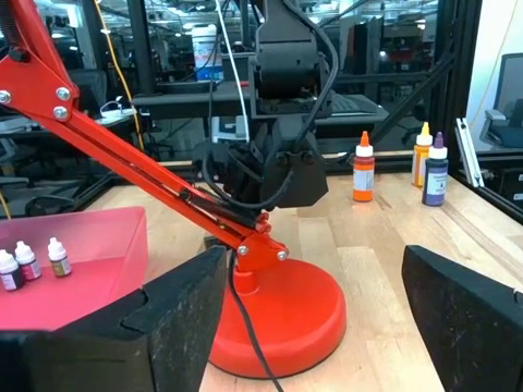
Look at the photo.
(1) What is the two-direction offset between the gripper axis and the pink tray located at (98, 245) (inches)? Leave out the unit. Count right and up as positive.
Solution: [-10.2, -6.3]
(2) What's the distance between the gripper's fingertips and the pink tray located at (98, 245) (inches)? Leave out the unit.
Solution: 17.4
